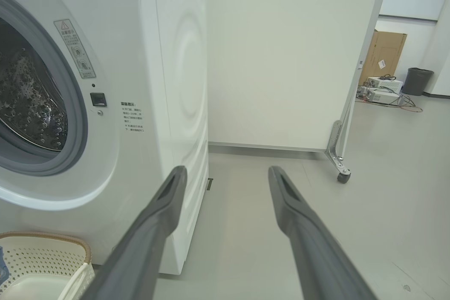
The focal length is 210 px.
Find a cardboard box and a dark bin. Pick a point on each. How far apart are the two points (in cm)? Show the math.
Cardboard box: at (387, 41), depth ≈ 293.3 cm
Dark bin: at (419, 76), depth ≈ 276.8 cm
Offset across the image ≈ 65.6 cm
Depth offset = 293.3 - 276.8 = 16.5 cm
Total distance = √(offset across the image² + depth offset²) = √(65.6² + 16.5²) = 67.6 cm
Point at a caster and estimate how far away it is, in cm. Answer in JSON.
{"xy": [343, 178], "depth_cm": 88.1}
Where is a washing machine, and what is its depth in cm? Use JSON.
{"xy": [78, 98], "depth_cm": 31.3}
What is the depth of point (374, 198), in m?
0.806
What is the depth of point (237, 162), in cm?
105.9
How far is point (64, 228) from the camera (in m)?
0.455
